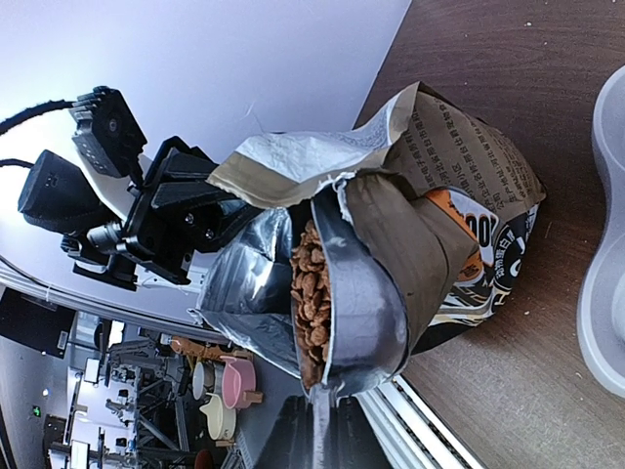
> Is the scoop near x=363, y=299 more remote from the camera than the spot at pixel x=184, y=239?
No
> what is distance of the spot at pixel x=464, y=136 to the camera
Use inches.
8.0 in
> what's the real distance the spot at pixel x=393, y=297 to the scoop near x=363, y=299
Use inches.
0.5 in
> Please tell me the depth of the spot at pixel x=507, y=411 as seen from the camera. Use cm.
26.3 cm
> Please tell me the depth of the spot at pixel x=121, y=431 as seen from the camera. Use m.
2.690 m
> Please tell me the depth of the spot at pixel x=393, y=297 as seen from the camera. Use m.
0.109 m
